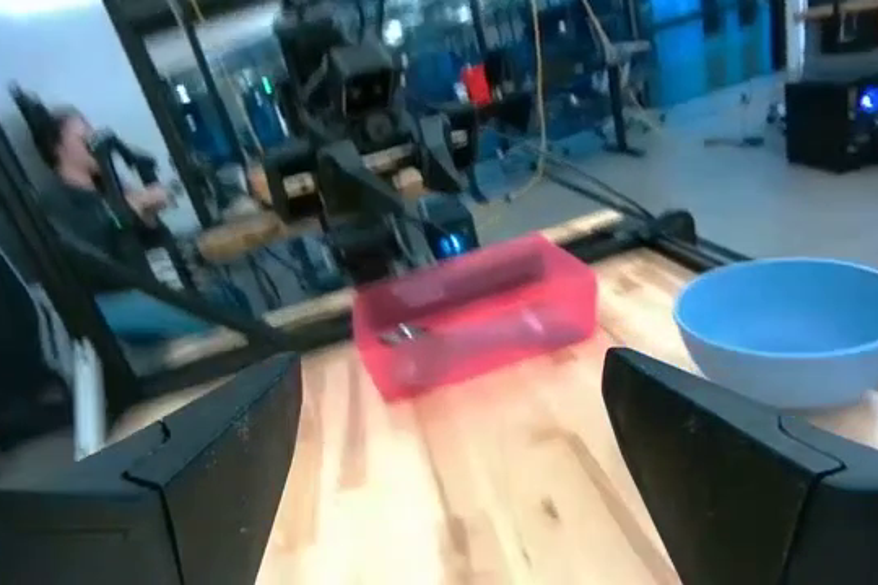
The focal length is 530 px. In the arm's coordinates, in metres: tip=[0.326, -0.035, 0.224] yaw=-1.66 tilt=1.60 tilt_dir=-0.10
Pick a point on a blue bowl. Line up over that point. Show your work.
Blue bowl: pixel (799, 325)
Where the gripper would land: below the picture
Error right in the picture ≈ 0.253 m
Error up in the picture ≈ 0.303 m
Picture right, in the arm's axes = (cos(yaw), sin(yaw)) = (cos(-1.66), sin(-1.66)) = (-0.089, -0.996)
Picture up, in the arm's axes = (-sin(yaw), cos(yaw)) = (0.996, -0.089)
Move = error right * picture right + error up * picture up = 0.253 * (-0.089, -0.996) + 0.303 * (0.996, -0.089) = (0.279, -0.279) m
Target = tip + move = (0.326, -0.035) + (0.279, -0.279) = (0.605, -0.314) m
Length of the move = sqrt(0.279^2 + (-0.279)^2) = 0.395 m
Lined up already (within 0.02 m)? 0.395 >= 0.02, so no
